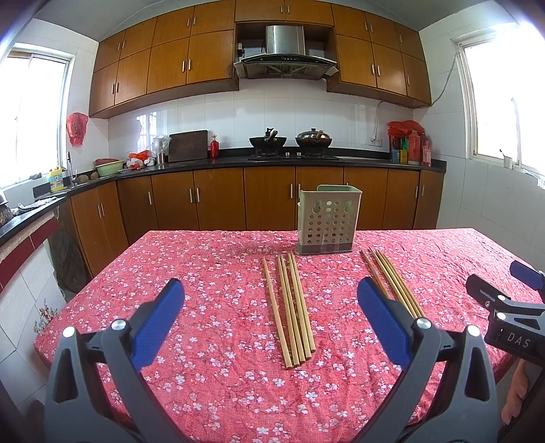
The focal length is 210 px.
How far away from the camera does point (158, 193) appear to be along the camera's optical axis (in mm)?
1455

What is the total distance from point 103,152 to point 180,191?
1356mm

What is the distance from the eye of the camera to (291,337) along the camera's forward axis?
0.23 metres

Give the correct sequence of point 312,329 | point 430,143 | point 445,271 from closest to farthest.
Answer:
1. point 312,329
2. point 445,271
3. point 430,143

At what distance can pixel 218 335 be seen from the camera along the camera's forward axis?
237 millimetres

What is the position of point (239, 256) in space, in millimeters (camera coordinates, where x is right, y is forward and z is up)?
(-69, 442, -73)

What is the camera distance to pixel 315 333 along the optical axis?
0.797 feet

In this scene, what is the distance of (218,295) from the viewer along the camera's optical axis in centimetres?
31.6

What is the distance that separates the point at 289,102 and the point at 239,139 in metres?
0.61

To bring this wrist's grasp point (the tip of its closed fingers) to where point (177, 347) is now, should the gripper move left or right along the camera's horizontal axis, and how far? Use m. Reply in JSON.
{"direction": "left", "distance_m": 0.119}

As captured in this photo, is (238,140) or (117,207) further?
(238,140)

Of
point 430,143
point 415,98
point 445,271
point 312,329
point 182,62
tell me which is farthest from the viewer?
point 430,143

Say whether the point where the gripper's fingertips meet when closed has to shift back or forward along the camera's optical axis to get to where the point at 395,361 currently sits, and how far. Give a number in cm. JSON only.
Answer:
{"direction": "back", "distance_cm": 7.0}

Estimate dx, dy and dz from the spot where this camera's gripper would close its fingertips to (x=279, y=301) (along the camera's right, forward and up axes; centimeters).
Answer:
(1.3, 17.8, -8.7)

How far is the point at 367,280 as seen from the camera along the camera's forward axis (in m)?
0.10

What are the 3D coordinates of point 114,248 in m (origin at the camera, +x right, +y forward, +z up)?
(-1.306, 1.370, -0.212)

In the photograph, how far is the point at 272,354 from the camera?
0.696 feet

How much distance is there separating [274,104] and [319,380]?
2055 mm

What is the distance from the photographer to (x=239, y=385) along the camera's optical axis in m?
0.17

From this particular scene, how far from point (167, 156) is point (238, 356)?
2.07 meters

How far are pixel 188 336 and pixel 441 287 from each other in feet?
1.44

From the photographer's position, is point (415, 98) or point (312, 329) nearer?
point (312, 329)

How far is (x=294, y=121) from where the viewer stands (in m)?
1.83

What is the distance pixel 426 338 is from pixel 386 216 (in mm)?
1810

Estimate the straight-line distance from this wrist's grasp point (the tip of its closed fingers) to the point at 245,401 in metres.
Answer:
0.15

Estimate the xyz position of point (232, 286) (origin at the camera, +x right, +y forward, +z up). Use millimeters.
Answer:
(-67, 342, -108)

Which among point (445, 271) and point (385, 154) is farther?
point (385, 154)
